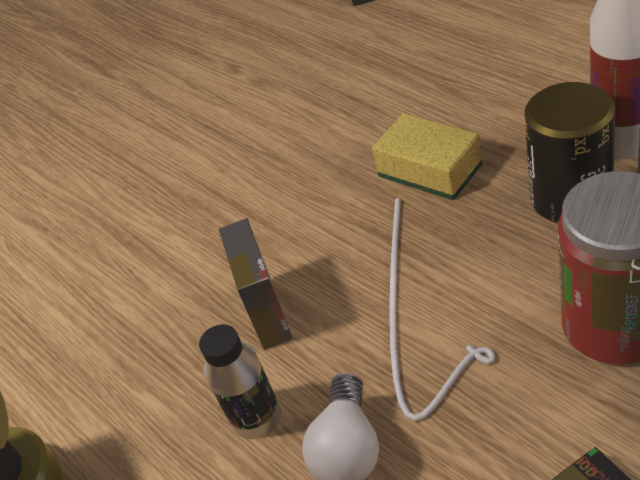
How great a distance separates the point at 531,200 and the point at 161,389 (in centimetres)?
37.7

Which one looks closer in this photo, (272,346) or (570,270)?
(570,270)

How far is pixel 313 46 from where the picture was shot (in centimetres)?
108.6

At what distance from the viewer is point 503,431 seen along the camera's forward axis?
0.664m

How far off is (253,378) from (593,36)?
41.7 cm

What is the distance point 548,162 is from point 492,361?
0.583 feet

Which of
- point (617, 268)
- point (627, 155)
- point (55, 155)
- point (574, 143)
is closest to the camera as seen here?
point (617, 268)

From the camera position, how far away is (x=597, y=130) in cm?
71.4

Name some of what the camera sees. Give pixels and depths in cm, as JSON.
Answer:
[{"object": "can", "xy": [567, 142], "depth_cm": 71.9}, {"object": "sponge", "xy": [428, 156], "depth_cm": 83.8}]

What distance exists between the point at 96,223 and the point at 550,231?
47.5 centimetres

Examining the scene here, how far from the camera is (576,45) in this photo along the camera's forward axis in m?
0.971

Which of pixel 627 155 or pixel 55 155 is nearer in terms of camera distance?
pixel 627 155

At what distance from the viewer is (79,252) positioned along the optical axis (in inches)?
36.01

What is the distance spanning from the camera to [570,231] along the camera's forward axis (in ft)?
2.003

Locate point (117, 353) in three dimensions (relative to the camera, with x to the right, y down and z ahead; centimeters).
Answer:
(-18.7, 10.5, 80.5)

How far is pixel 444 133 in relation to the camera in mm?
856

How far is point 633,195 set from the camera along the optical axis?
61.7 centimetres

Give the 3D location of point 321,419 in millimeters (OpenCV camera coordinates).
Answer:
(1, 132, 643)
